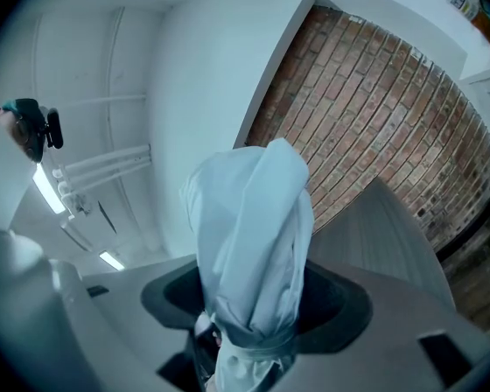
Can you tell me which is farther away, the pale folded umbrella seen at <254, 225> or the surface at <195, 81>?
surface at <195, 81>
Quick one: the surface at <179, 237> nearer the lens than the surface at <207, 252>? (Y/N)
N.
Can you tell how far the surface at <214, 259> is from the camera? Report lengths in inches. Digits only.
2.8
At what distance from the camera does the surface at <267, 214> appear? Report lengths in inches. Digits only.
2.7
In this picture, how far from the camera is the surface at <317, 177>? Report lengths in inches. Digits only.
24.7
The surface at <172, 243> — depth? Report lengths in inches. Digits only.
107.1
